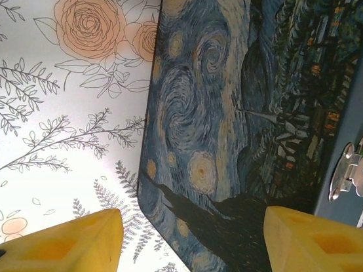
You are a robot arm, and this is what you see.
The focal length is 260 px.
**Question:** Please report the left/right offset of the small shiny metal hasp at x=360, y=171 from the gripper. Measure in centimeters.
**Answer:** About 6.9 cm right, I think.

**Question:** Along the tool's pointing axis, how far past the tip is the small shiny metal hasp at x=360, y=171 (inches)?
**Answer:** 0.7 in forward.

